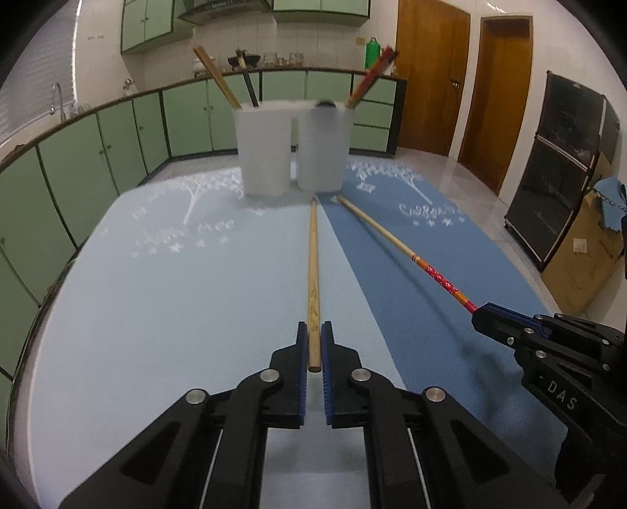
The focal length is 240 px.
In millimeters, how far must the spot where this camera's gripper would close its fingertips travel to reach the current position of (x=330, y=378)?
52

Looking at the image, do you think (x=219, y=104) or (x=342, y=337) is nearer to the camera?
(x=342, y=337)

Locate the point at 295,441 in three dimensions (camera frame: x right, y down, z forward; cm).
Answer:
(-1.1, 10.5, 11.6)

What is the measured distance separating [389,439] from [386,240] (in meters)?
0.228

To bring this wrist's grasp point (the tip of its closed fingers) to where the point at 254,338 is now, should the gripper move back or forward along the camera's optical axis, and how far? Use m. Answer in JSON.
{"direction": "forward", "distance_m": 0.036}

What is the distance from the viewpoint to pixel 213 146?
6.098ft

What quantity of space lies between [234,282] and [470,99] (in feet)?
10.031

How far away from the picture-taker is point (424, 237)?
0.868 feet

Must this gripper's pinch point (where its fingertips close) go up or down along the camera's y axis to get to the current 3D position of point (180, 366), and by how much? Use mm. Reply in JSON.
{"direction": "down", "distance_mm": 37}

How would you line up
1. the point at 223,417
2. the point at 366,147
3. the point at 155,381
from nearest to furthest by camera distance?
the point at 223,417
the point at 155,381
the point at 366,147

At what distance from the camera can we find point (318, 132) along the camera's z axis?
0.854 ft

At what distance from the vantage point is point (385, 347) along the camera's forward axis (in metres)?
0.165

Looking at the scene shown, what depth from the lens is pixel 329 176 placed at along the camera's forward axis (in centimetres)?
31.0

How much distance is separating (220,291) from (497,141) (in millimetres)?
2775

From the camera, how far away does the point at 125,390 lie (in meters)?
0.120

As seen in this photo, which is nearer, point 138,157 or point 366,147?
point 138,157

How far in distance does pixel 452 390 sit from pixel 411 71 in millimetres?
2829

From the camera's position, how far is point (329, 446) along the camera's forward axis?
11.4cm

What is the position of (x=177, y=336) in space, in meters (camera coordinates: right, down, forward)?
(-0.106, 0.055, 0.160)

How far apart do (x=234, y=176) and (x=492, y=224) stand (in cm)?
169.7

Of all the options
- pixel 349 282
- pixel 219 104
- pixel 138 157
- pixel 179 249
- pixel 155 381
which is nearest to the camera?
pixel 155 381

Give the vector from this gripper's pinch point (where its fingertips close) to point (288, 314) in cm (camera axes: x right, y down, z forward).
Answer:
(-1.9, 0.2, 5.3)

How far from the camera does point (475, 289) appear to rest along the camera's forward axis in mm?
208

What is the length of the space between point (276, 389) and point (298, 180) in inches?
11.67

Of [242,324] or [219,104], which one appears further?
[219,104]

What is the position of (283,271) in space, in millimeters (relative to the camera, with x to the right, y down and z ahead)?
(-27, 4, 216)

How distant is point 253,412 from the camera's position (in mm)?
59
